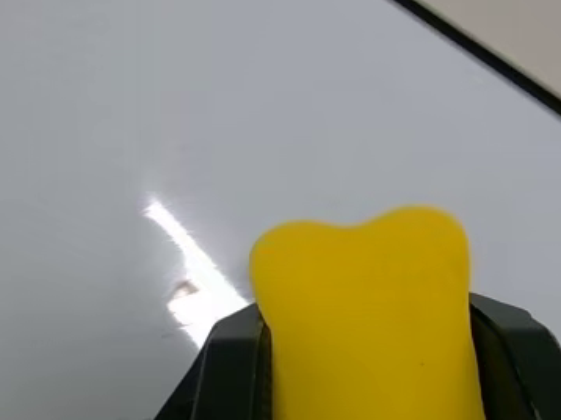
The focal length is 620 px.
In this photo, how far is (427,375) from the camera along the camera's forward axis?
80mm

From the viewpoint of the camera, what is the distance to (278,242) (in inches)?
3.83

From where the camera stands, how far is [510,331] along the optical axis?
0.077 m

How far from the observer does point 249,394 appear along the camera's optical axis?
0.223ft

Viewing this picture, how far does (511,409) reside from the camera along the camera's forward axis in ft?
0.224

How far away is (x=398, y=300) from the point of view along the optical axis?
0.286 ft

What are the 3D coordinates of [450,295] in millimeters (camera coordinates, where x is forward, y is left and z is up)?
(87, -24, -12)

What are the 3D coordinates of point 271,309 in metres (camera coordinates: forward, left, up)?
(0.088, 0.001, -0.014)

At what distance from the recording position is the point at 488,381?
77mm

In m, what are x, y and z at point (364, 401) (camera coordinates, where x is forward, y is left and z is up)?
(0.078, -0.011, -0.025)

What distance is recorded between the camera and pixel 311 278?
91 millimetres

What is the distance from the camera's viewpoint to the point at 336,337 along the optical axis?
0.276 feet
